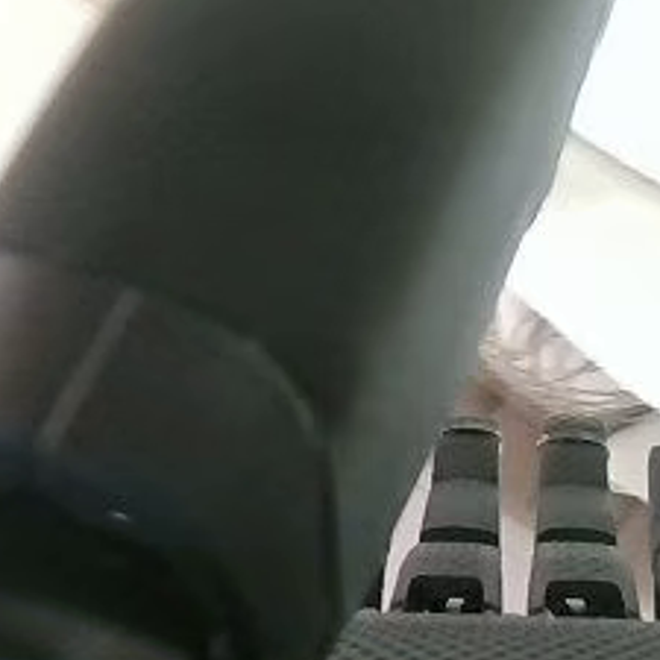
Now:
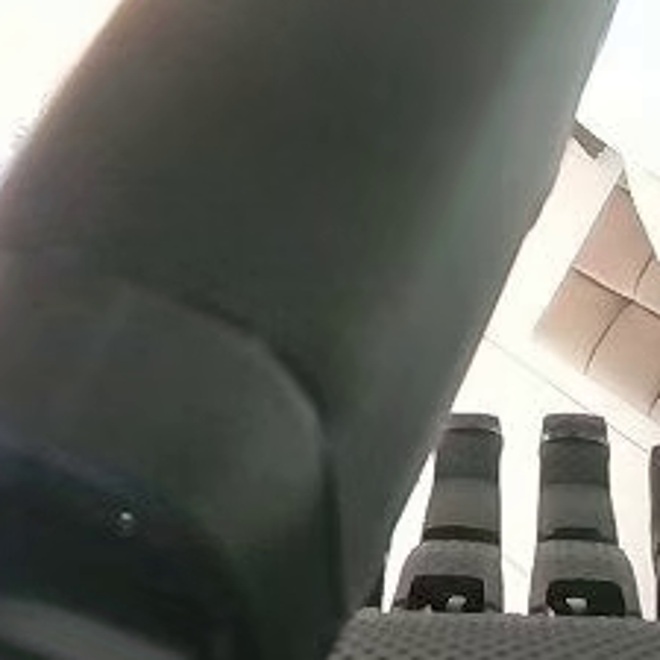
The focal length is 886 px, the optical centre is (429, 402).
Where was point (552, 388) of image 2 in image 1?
hidden
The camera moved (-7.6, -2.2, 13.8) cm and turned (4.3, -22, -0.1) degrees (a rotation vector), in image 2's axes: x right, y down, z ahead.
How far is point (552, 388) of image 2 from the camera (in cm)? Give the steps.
Same point in image 1: hidden, so can't triangulate
Estimated depth ≈ 231.1 cm
